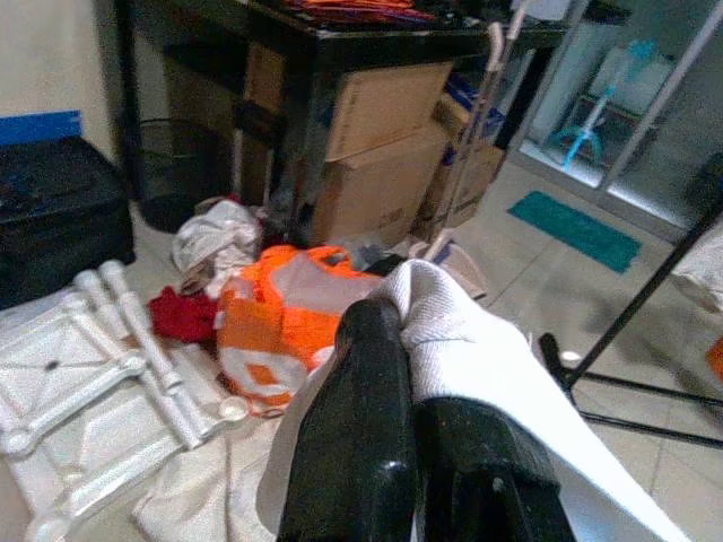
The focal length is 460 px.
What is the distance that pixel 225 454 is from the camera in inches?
32.84

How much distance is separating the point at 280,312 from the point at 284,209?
0.976 ft

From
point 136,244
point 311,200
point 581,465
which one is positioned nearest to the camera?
point 581,465

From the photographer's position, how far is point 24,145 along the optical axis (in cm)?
109.3

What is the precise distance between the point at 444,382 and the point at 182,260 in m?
1.188

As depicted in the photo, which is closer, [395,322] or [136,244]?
[395,322]

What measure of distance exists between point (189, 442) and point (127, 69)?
0.949 meters

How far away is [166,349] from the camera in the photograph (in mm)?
974

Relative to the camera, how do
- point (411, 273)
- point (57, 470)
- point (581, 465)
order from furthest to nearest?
point (57, 470) → point (411, 273) → point (581, 465)

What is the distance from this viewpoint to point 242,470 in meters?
0.818

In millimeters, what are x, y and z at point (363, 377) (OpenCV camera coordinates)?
(-1, 16, 66)

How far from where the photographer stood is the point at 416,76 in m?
1.114

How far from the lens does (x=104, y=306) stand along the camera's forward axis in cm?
97.6

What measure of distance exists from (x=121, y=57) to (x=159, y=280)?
0.577m

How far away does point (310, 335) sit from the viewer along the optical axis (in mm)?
819

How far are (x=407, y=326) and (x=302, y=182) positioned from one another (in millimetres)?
898

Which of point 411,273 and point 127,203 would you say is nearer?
point 411,273

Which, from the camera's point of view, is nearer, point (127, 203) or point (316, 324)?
point (316, 324)

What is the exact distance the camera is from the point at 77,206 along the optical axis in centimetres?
97.3

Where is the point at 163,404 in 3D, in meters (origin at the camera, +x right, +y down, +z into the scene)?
(-0.389, 0.255, 0.863)

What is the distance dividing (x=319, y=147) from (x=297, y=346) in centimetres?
40.2

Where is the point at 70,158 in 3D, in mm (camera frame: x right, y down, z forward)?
(-721, -272, 1097)

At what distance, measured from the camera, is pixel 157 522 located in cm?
74.1
